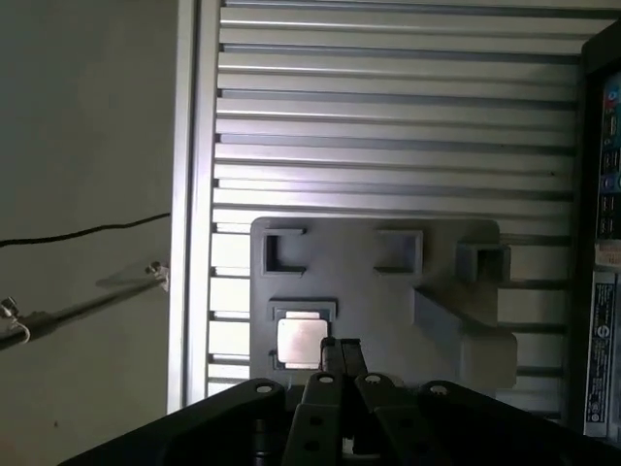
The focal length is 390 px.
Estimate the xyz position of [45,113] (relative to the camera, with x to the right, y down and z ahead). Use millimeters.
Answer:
(-816, -382, 1163)

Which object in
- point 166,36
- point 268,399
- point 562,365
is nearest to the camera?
point 268,399

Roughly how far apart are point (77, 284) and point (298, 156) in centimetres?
112.5

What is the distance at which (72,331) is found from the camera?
118.6cm

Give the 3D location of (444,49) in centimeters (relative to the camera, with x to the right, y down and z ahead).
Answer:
(11.7, -16.4, 33.3)

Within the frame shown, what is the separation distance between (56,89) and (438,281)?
130.8 centimetres

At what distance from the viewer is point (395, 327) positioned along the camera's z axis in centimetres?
33.7

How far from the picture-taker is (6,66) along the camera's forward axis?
3.807 feet

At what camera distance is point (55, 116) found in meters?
1.162

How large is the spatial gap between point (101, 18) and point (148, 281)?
886 mm

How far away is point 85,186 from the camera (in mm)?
1167

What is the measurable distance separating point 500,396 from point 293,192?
0.261 m

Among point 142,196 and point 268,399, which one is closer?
point 268,399

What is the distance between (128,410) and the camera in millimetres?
1193

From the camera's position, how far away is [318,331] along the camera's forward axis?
0.323m

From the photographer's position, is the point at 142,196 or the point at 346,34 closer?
the point at 346,34

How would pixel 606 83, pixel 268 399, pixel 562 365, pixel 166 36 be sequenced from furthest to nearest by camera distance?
pixel 166 36, pixel 562 365, pixel 606 83, pixel 268 399

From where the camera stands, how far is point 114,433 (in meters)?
1.199

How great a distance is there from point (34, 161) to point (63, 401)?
75.5 centimetres

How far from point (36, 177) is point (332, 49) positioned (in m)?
1.202

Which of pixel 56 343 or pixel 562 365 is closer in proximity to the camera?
pixel 562 365

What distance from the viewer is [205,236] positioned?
1.122 ft

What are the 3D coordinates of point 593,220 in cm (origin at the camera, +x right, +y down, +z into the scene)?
(23.6, -1.4, 31.7)
